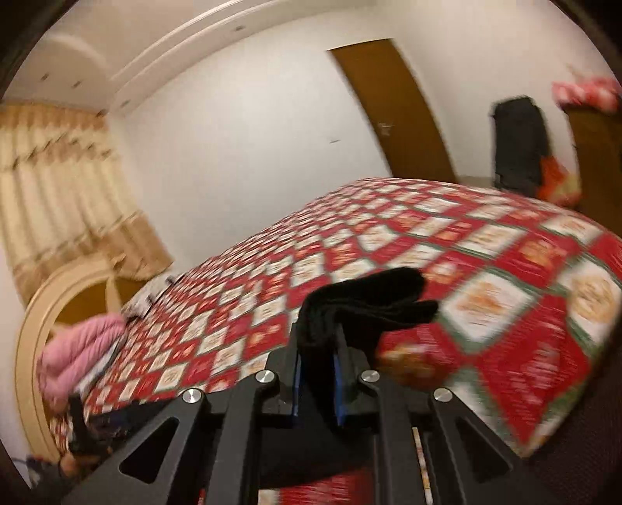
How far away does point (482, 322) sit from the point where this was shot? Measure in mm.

That's 164 mm.

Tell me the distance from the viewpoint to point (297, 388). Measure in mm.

It's 73 mm away.

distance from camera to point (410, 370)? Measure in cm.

Depth: 17.8 cm.

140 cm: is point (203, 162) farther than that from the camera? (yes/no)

Yes.

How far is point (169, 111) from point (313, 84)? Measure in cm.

The distance is about 164.1 cm.

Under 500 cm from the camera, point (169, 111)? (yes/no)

Yes.

